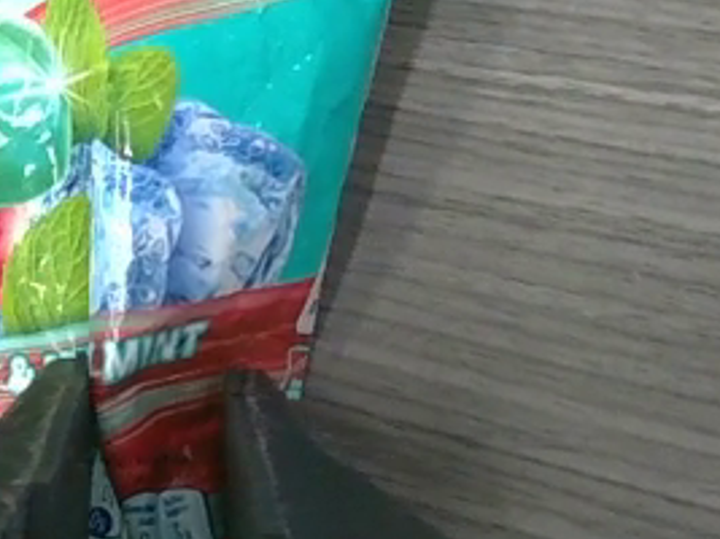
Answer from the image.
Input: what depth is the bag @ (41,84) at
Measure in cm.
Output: 14.0
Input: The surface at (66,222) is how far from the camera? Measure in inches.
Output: 5.5
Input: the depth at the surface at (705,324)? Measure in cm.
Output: 15.0
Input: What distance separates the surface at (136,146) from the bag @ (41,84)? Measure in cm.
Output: 1.8
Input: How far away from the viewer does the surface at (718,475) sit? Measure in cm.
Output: 14.6
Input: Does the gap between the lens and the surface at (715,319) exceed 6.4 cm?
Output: yes
